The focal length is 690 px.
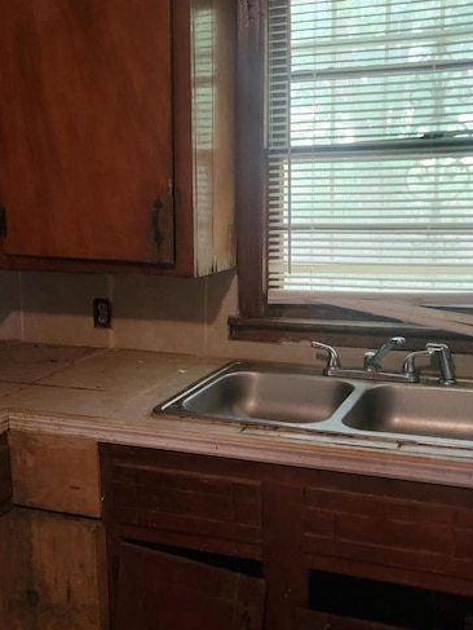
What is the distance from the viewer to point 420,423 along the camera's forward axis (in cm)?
185

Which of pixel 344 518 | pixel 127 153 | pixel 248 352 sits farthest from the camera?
pixel 248 352

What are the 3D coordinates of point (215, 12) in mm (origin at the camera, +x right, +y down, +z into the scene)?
(-58, -803, 1862)

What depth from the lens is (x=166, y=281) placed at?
7.16 ft

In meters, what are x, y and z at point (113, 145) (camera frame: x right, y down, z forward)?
(-0.32, -0.44, 1.82)

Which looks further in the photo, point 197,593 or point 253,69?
point 253,69

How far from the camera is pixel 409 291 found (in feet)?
6.49

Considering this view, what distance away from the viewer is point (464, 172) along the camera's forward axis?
1886 mm

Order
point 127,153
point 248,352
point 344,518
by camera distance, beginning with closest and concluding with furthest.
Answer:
point 344,518, point 127,153, point 248,352

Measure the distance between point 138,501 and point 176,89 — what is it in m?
1.01

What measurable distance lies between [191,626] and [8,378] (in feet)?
2.76

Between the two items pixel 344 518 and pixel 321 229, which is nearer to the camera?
pixel 344 518

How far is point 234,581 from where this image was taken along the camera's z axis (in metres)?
1.53

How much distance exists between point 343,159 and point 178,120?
51cm

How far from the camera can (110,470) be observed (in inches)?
63.5

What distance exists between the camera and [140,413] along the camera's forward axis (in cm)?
164

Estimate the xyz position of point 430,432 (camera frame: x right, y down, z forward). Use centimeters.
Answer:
(51, 31, 183)

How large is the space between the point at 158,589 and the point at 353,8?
1.58 metres

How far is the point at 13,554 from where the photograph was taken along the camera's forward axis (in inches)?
67.1

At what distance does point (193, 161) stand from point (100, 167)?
0.86 feet

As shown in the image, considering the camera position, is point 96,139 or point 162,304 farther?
point 162,304

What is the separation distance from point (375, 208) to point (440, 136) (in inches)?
10.0

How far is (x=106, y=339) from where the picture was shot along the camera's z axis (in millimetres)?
2275
